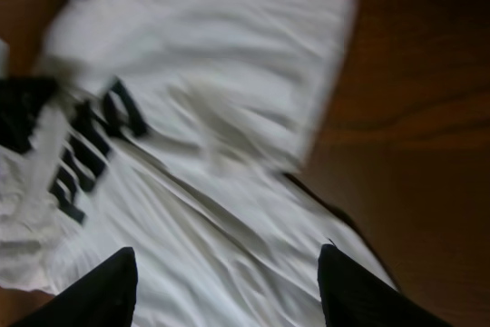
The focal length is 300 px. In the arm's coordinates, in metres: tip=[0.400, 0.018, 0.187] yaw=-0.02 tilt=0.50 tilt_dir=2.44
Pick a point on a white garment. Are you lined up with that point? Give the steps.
White garment: at (224, 64)
Going straight down, the gripper lands at: (309, 176)
Error right in the image: about -0.086 m
Error up in the image: about 0.106 m
Image right, in the arm's axes = (cos(yaw), sin(yaw)) = (cos(-0.02), sin(-0.02)) = (1.000, -0.020)
Image up, in the arm's axes = (-sin(yaw), cos(yaw)) = (0.020, 1.000)
Move = error right * image right + error up * image up = -0.086 * (1.000, -0.020) + 0.106 * (0.020, 1.000) = (-0.084, 0.108) m
New position = tip + move = (0.400, 0.018) + (-0.084, 0.108) = (0.316, 0.126) m
Distance to move = sqrt((-0.084)^2 + 0.108^2) = 0.137 m
Lined up (within 0.02 m)? 0.137 >= 0.02, so no
